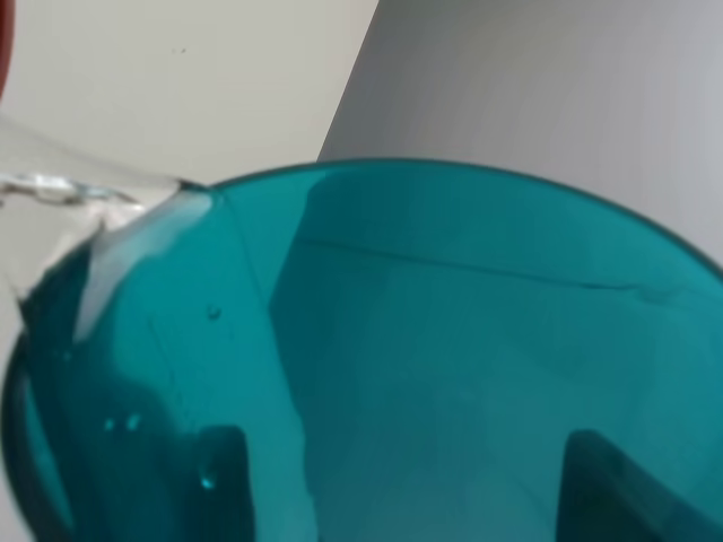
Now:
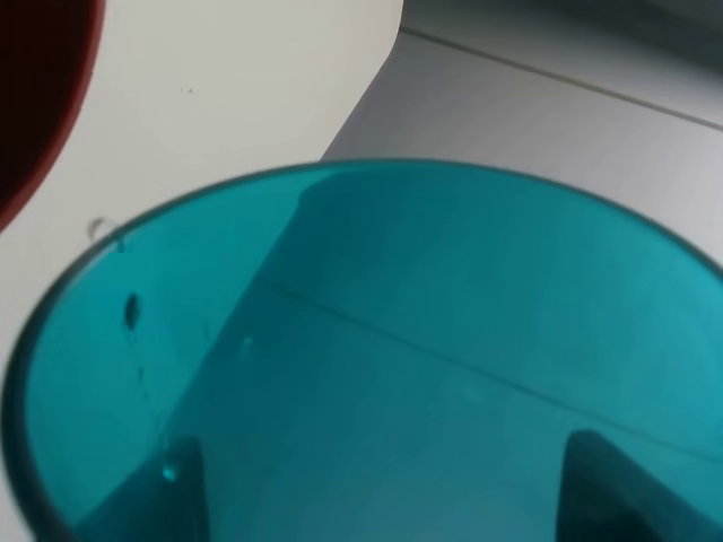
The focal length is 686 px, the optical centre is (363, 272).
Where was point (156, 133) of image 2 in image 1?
[160, 99]
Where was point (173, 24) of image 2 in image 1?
out of view
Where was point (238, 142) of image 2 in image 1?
[249, 95]
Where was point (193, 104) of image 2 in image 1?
[191, 63]
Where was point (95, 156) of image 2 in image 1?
[103, 132]
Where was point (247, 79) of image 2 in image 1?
[242, 28]
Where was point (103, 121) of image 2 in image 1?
[102, 95]
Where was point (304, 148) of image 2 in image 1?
[320, 91]
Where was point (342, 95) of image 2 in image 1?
[348, 28]
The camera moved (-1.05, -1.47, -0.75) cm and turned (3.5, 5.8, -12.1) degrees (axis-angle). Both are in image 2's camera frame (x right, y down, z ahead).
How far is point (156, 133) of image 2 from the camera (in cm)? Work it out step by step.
Same point in image 1: (160, 99)
Lens distortion: small
Without the rotation = (160, 99) rotated by (-3.5, -5.8, 12.1) degrees = (124, 91)
Shift in y = 91 − 133 = -42 px
Pixels from centre = 91 − 272 = -181 px
Depth = (focal length × move down − pixels from centre × move ahead) / shift = (686 × (-1.47) − (-181) × (-0.75)) / (-42) = (-1008.42 − 135.75) / (-42) = -1144.17 / (-42) = 27.2 cm
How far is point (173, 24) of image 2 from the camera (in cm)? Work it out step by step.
Same point in image 1: out of view, so can't triangulate
Estimated depth ≈ 26.6 cm
